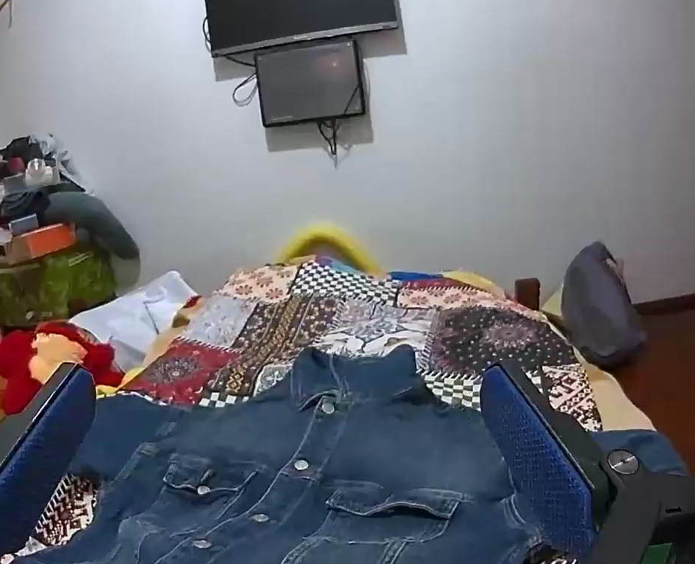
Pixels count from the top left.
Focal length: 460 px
Which one's nearer, the grey bag at (600, 308) or the spot at pixel (571, 500)?

spot at pixel (571, 500)

How far off is the spot at pixel (284, 142) from whoever took this picture in feet?

5.7

what is distance of the spot at pixel (588, 122) to the camera
Use feet.

5.2

Please verify whether the lens is less than 4 feet from the spot at pixel (625, 355).

no

Checking: how far is the spot at pixel (535, 185) from my camera right now in feet?

5.5

What's the depth of the spot at pixel (603, 42) in this frame in feet?

4.8

What's the camera's distance to the spot at pixel (210, 222) in feet?

6.2

